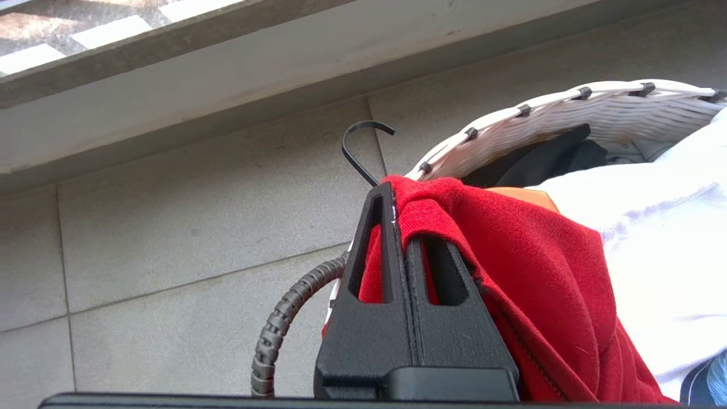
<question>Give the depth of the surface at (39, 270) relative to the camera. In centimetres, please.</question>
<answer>62.2 cm.</answer>
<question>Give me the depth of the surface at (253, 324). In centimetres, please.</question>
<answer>That's 59.5 cm.</answer>
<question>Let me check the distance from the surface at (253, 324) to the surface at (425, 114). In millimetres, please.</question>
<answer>Estimated: 440 mm.</answer>
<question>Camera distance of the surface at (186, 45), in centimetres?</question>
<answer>It's roughly 38.8 cm from the lens.</answer>
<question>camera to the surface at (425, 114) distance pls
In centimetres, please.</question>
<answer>About 60.4 cm.</answer>
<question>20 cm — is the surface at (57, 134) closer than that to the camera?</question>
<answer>no</answer>
